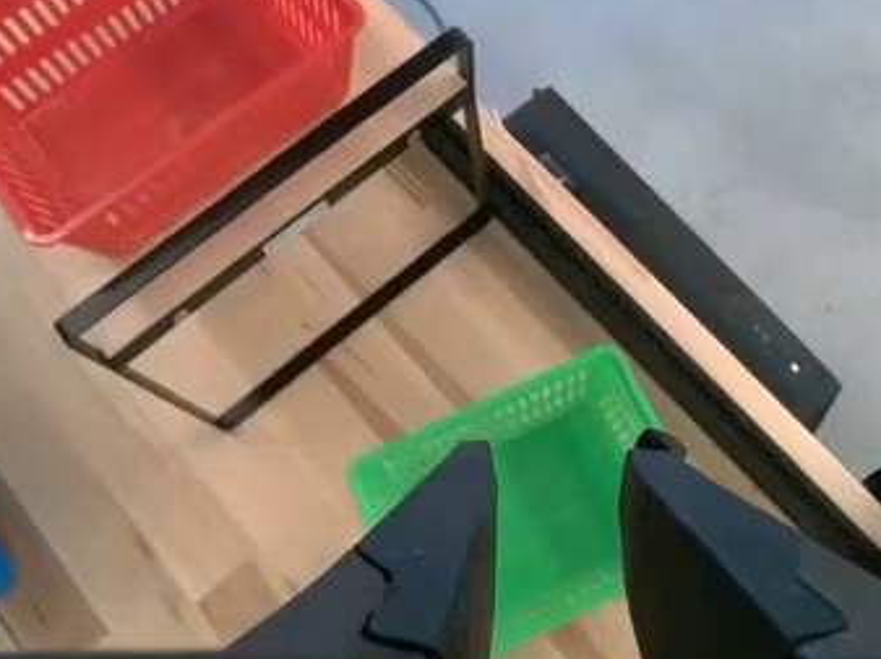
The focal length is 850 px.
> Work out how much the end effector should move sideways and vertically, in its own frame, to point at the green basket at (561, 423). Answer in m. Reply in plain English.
Aligning the claw with the green basket at (561, 423) in the gripper's own frame takes 0.036 m to the right and 0.166 m down.
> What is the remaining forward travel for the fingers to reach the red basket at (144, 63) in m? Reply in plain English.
Ignoring sideways offset, the red basket at (144, 63) is ahead of the fingertips along the gripper's pointing direction by 0.317 m.
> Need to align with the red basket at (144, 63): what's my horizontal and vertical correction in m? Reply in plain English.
Lining the jaws up with the red basket at (144, 63) requires a translation of 0.169 m to the left and 0.035 m up.
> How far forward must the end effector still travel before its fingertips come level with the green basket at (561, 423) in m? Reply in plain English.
In the gripper's forward direction, the gap from the tips to the green basket at (561, 423) measures 0.344 m.
